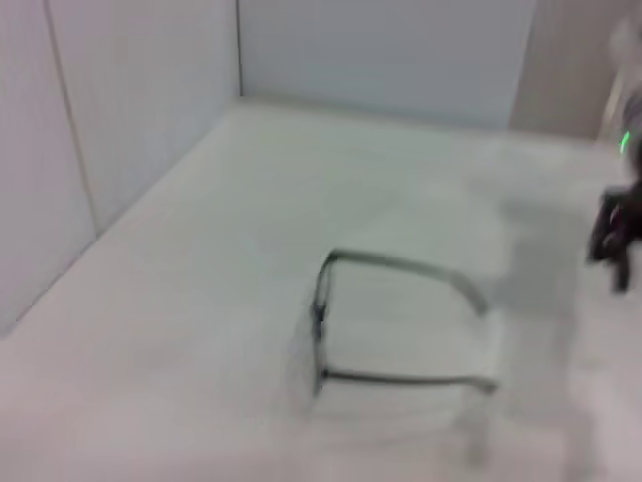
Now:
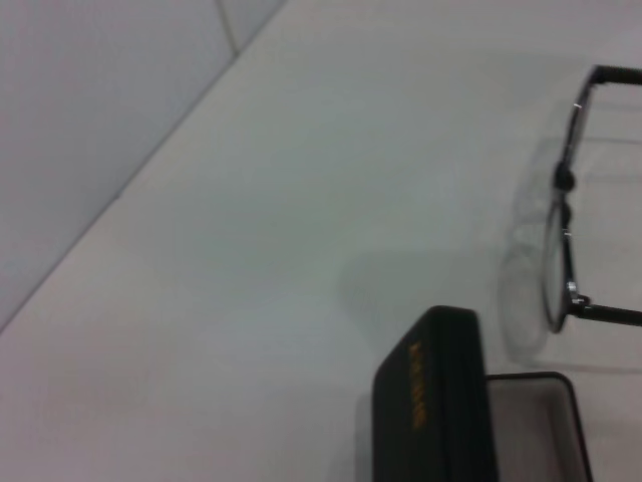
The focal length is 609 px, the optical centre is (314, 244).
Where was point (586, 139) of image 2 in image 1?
[331, 290]
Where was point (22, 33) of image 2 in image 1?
out of view
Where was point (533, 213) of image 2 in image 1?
[301, 334]
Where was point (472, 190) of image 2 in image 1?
[265, 321]
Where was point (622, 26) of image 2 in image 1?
[351, 225]
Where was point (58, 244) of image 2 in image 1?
out of view
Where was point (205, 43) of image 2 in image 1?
[77, 227]
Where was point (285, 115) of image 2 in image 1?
[136, 277]
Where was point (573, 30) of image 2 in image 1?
[323, 227]
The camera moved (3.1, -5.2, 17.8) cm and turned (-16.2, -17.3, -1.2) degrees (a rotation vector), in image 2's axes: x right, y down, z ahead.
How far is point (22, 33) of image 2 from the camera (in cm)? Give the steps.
Match in image 1: out of view, so can't triangulate
Depth ~ 29.2 cm
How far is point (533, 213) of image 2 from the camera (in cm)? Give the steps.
Match in image 1: (301, 334)
Lens distortion: small
Without the rotation = (301, 334) rotated by (16.2, 17.3, 1.2) degrees = (491, 161)
Disparity in y = 161 - 213 = -52 px
Pixels from centre = 161 - 244 = -83 px
Depth = (focal length * move down - pixels from centre * move ahead) / disparity = (609 * (-5.2) - (-83) * 17.8) / (-52) = (-3166.8 - (-1477.4)) / (-52) = -1689.4 / (-52) = 32.5 cm
